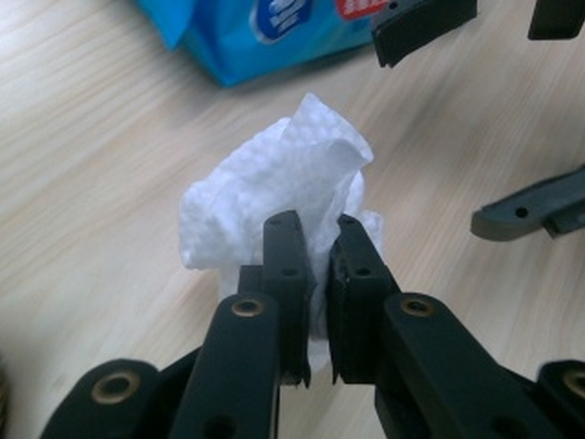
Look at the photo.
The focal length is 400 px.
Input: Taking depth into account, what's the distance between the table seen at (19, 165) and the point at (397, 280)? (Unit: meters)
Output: 0.162
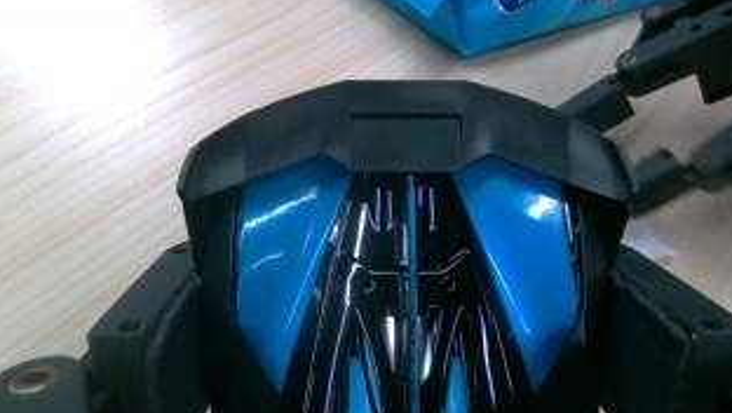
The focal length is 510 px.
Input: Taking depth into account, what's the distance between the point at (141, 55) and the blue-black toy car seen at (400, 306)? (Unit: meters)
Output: 0.229
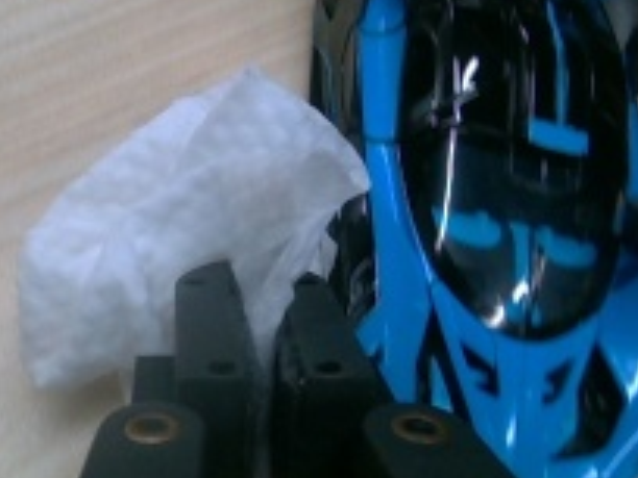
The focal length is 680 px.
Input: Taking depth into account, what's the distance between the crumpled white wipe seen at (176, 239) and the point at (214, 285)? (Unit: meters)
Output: 0.009
